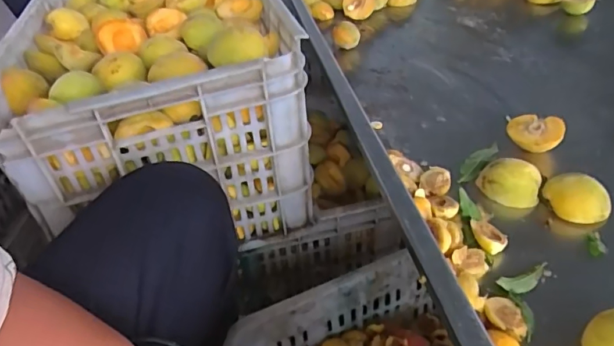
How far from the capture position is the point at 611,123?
2.011 feet

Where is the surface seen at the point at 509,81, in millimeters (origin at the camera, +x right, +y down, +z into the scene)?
(314, -142, 711)

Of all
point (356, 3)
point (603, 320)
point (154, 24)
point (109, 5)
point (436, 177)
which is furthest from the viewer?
point (356, 3)

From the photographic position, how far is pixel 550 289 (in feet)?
1.385

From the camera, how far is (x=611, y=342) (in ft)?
1.103

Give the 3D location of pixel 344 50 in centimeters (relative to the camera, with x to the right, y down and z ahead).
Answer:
(6.7, -21.9, 81.9)

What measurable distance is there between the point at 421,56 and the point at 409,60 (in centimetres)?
2.9

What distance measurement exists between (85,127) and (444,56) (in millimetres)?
589

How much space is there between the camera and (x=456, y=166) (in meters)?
0.569

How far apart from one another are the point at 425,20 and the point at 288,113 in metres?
0.566

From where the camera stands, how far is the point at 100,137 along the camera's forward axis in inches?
18.36

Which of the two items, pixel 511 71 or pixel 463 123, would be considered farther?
pixel 511 71

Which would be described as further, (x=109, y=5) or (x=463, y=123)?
(x=109, y=5)

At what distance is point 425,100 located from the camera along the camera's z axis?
68.3cm

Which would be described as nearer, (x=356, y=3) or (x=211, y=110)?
(x=211, y=110)

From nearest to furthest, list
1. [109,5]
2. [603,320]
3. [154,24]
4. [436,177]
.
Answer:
[603,320]
[436,177]
[154,24]
[109,5]

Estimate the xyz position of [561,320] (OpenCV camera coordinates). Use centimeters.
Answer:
(21.7, 12.5, 40.3)

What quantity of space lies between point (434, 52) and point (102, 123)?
1.882 ft

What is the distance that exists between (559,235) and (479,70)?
1.191 ft

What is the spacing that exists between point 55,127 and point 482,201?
0.449 meters

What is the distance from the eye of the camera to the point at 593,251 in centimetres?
44.6

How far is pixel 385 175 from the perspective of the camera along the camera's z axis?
48.3 centimetres

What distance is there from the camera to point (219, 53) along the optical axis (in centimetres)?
53.9
